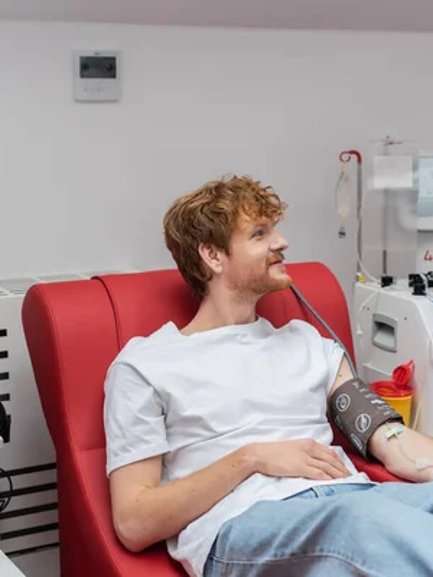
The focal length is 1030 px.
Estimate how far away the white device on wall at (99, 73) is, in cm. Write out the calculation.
Opposite edges: (96, 51), (96, 102)
Actual span ≈ 12.2 cm
Span in pixels = 102 - 51 = 51 px
Distance from the camera = focal length * actual span / span in pixels = 1030 * 12.2 / 51 = 246.4 cm
